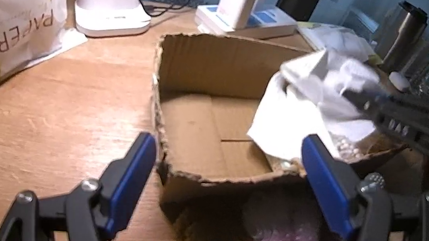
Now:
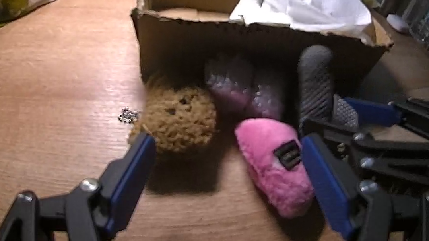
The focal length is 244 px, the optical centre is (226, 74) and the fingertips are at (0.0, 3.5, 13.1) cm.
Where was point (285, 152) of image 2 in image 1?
out of view
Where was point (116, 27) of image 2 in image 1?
[115, 123]
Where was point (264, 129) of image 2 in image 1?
out of view
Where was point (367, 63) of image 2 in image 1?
[387, 160]
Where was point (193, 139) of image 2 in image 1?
out of view
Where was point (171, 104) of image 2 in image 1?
out of view
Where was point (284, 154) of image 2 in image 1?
out of view
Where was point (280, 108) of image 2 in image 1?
[317, 239]
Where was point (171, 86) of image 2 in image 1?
out of view
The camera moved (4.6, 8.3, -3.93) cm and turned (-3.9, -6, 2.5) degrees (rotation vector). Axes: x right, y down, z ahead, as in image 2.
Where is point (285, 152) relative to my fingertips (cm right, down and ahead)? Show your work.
Same point in image 1: out of view, so can't triangulate
Estimated depth: about 14.4 cm
Right of the camera: about 3.7 cm
Down from the camera: about 4.9 cm
From the fingertips = (right, down, depth) - fingertips = (3.7, 4.9, 14.4) - (0.0, 3.5, 13.1) = (3.7, 1.4, 1.3) cm
Would the fingertips close on that exact spot? maybe
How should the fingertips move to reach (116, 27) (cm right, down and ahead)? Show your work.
Same point in image 1: (115, 123)
Lens distortion: too large to triangulate
Estimated depth: about 24.2 cm
Right of the camera: about -11.8 cm
Down from the camera: about -5.1 cm
From the fingertips = (right, down, depth) - fingertips = (-11.8, -5.1, 24.2) - (0.0, 3.5, 13.1) = (-11.8, -8.6, 11.1) cm
Would the fingertips close on that exact spot? no
